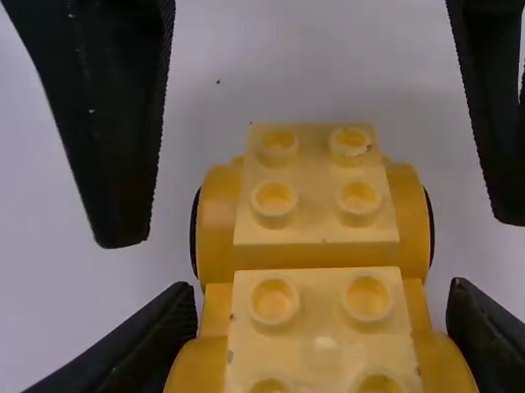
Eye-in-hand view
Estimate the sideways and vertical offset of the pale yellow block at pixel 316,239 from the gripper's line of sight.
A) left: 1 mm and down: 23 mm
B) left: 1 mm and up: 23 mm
B
